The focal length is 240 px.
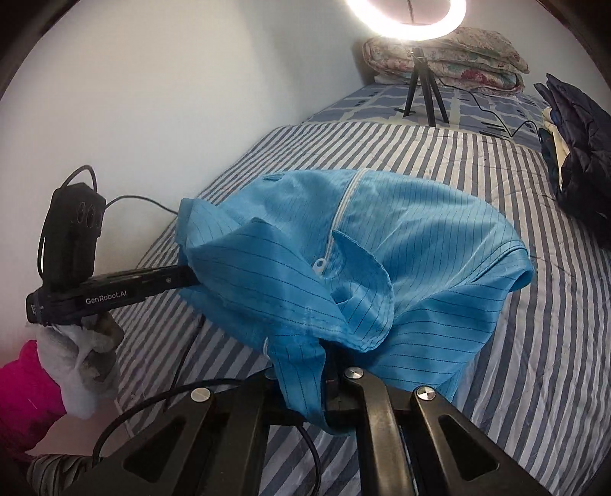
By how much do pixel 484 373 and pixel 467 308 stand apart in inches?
2.55

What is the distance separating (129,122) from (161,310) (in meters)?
0.384

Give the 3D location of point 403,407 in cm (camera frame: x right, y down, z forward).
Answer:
(3.3, 5.0, 6.4)

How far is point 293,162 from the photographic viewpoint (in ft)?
1.302

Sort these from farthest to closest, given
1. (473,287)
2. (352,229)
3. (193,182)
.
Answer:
(193,182)
(352,229)
(473,287)

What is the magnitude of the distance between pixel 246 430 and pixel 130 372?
295mm

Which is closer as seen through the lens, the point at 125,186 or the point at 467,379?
the point at 467,379

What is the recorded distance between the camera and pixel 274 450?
0.136 m

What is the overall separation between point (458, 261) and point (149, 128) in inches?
22.07

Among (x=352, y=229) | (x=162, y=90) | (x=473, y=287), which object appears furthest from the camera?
(x=162, y=90)

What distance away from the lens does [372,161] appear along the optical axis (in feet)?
1.045

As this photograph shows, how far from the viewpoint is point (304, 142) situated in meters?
0.446

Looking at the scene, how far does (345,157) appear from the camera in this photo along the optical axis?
1.146ft

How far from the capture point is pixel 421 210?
18.9 centimetres

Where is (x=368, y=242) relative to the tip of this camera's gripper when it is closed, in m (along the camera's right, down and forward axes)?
(0.053, -0.054, 0.067)

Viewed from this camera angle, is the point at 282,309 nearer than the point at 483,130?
Yes

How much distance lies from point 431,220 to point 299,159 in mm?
293

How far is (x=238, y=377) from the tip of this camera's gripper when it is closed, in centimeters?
10.9

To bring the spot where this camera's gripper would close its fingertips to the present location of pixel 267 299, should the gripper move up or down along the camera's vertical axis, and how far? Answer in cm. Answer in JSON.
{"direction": "up", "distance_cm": 2.2}

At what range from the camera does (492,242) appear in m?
0.138

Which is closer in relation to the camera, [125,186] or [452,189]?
[452,189]

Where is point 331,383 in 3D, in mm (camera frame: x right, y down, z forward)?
(9, 44, 77)

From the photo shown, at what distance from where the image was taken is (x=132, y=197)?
1.238ft

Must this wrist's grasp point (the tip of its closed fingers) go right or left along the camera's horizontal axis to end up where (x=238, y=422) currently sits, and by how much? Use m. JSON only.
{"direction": "left", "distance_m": 0.021}

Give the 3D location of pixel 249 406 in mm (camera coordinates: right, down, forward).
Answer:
(-18, 46, 62)

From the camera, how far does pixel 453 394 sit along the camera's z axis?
0.392 feet

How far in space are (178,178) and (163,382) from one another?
0.430m
